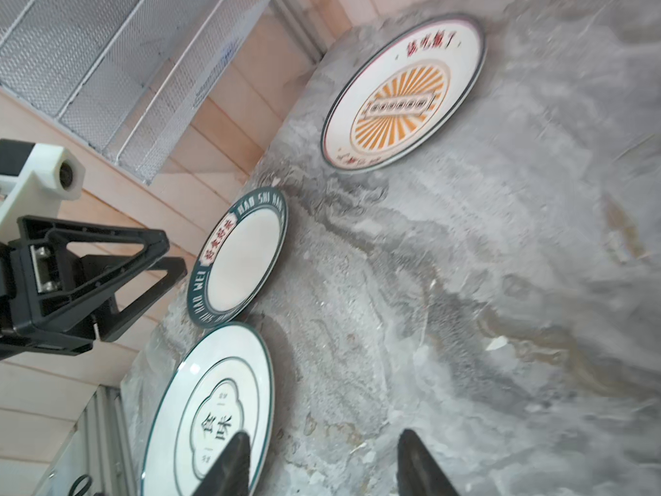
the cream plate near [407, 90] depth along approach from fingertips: 36 cm
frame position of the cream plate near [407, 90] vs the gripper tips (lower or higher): higher
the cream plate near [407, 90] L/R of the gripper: right
